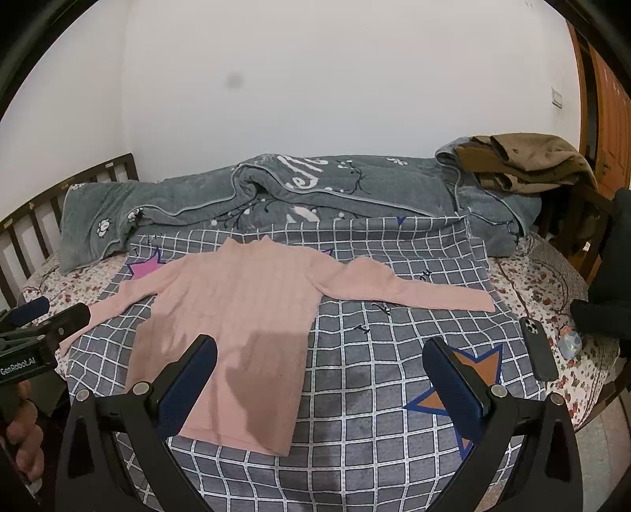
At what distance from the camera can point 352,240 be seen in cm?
63.5

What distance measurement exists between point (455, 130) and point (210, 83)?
1.075 metres

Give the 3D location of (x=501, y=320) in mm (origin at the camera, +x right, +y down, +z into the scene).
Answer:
(345, 100, 361)

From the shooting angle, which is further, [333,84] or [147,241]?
[333,84]

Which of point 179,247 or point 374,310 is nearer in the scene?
point 374,310

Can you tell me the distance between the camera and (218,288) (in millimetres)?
481

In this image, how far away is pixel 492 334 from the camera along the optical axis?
331 millimetres

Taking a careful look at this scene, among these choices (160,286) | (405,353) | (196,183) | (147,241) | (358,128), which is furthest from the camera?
(358,128)

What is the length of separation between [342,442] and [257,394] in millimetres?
131

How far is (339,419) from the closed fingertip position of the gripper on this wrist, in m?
0.213

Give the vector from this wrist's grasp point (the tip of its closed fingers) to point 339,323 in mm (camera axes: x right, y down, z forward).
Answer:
(31, 58, 273)

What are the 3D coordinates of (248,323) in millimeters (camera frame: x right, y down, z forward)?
(-123, 95, 396)

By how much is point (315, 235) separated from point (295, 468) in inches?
20.81

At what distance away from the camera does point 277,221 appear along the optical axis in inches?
25.52

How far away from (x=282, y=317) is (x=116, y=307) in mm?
407

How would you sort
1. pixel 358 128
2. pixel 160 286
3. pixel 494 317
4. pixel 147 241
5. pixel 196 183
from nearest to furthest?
pixel 494 317 < pixel 160 286 < pixel 147 241 < pixel 196 183 < pixel 358 128

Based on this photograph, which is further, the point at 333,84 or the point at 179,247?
the point at 333,84

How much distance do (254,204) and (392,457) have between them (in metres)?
0.668

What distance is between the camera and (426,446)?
22.6cm

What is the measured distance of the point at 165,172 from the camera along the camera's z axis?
1003mm

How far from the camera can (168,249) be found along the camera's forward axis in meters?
0.610

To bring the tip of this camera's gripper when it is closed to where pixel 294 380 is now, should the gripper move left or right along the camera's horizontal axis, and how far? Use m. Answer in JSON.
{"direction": "left", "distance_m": 0.037}

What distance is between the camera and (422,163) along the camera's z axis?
0.809 meters

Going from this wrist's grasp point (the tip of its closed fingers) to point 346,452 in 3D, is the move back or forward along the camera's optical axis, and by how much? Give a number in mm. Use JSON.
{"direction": "forward", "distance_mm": 110}

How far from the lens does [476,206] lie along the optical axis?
0.556m

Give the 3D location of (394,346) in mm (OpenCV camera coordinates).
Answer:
(113, 119, 346)

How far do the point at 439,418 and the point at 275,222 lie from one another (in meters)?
0.586
